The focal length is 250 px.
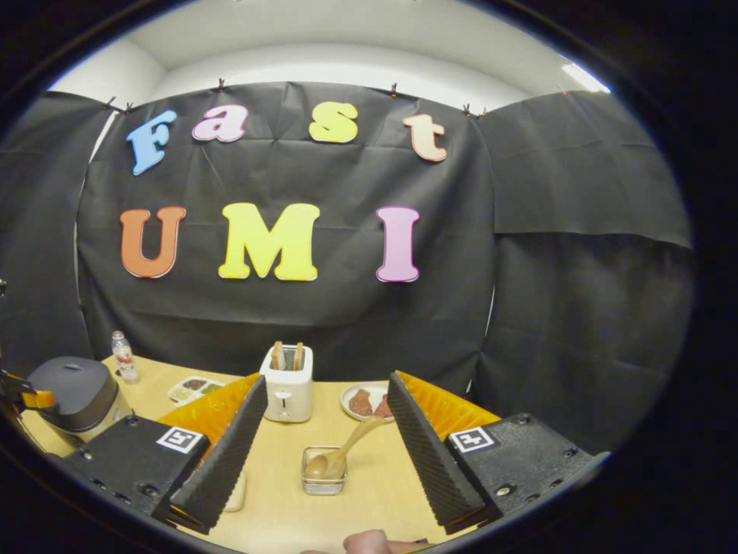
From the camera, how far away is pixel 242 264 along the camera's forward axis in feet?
2.606

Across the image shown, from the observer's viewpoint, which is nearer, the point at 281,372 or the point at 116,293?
the point at 281,372

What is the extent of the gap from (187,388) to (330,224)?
0.807 metres

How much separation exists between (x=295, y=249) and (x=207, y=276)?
0.343 metres

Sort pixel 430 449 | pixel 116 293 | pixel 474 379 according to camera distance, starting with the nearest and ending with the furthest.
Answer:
pixel 430 449 < pixel 116 293 < pixel 474 379

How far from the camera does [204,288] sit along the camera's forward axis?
0.742 meters

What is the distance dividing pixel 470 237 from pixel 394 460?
95.3cm

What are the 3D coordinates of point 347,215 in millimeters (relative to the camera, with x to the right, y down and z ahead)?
(-76, -262, 899)

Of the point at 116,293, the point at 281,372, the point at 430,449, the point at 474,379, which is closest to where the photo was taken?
the point at 430,449

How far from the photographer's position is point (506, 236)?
959 mm

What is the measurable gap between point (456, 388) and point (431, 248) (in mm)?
733

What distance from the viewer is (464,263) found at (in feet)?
3.236

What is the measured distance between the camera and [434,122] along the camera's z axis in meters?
1.000

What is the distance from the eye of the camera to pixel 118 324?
0.591m

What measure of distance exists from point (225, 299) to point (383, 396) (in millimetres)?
653

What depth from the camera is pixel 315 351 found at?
866 mm

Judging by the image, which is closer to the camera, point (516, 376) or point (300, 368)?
point (300, 368)

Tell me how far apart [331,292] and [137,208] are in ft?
2.860

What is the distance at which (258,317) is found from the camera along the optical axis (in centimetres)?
80.6

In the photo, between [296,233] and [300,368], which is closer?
[300,368]

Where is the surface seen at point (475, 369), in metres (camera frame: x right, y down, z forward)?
(0.520, 0.479, 1.015)

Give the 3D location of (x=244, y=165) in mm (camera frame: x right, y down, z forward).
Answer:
(-456, -497, 772)

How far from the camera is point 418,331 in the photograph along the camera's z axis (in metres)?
0.957
